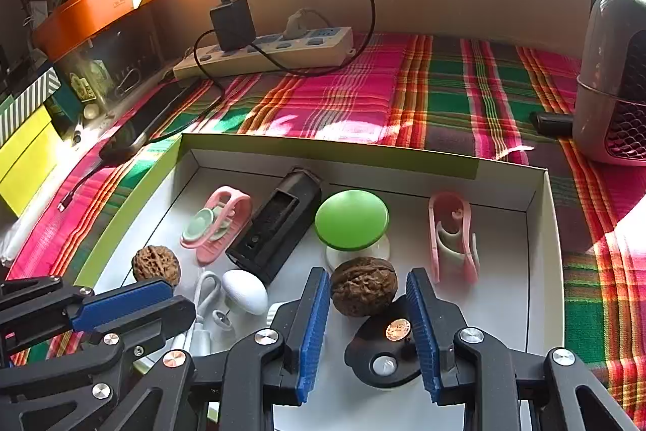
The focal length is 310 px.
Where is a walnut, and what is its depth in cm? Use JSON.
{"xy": [362, 283], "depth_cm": 12.3}
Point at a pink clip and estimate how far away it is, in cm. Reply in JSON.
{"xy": [236, 210], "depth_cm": 17.2}
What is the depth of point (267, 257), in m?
0.147
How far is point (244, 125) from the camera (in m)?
0.254
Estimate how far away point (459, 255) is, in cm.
13.8
